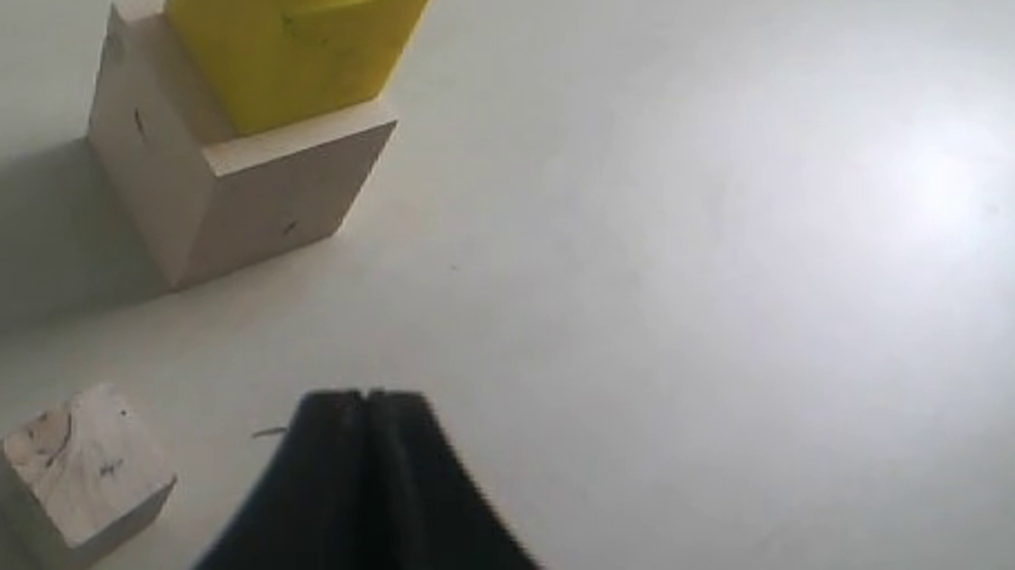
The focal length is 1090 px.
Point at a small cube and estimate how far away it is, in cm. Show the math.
Pixel: (81, 477)
Edges: (14, 524), (149, 430)
Apparent size = sqrt((149 - 14)^2 + (524 - 430)^2) = 165 px
Actual size: about 5.0 cm
Depth = focal length * actual size / apparent size = 1090 * 5.0 / 165 = 33.0 cm
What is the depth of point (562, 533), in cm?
41.2
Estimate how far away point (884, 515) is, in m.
0.465
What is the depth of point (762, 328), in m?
0.505
